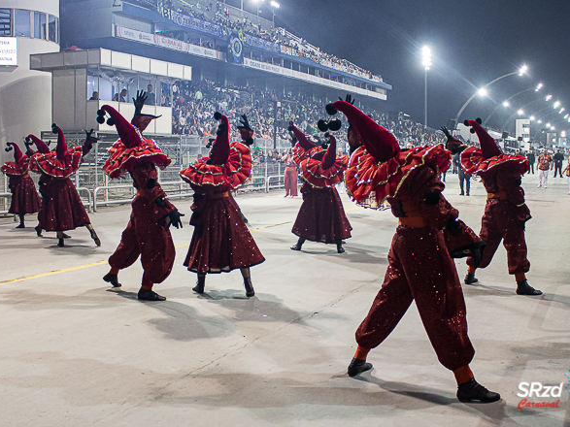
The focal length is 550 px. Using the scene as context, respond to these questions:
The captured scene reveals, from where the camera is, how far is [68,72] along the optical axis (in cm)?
2385

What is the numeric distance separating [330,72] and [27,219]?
44854mm

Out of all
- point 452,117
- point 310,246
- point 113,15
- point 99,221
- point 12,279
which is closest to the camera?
point 12,279

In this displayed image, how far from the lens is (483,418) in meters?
3.40

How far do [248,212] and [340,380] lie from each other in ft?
40.5

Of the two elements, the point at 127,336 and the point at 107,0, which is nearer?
the point at 127,336

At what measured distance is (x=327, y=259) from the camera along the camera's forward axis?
350 inches

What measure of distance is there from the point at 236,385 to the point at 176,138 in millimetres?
22781

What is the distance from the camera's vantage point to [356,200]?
4102mm

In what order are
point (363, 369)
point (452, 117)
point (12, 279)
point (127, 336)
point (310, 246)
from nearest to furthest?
point (363, 369), point (127, 336), point (12, 279), point (310, 246), point (452, 117)

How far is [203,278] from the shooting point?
6.51 meters

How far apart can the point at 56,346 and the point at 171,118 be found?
22992mm

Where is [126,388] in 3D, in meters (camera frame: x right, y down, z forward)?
(-1.09, 1.21, 3.82)

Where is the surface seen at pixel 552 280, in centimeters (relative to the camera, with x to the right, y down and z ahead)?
(349, 88, 730)

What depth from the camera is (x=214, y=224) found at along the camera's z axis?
248 inches

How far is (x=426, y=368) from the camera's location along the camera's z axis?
13.9 ft

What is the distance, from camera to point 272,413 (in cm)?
346

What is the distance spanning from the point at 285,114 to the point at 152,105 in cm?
1596

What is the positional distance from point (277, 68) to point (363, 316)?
3908 cm

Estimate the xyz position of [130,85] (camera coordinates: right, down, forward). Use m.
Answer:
(-7.14, -5.90, 25.54)

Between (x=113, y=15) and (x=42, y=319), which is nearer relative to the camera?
(x=42, y=319)

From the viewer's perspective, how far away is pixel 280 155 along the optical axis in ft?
92.6
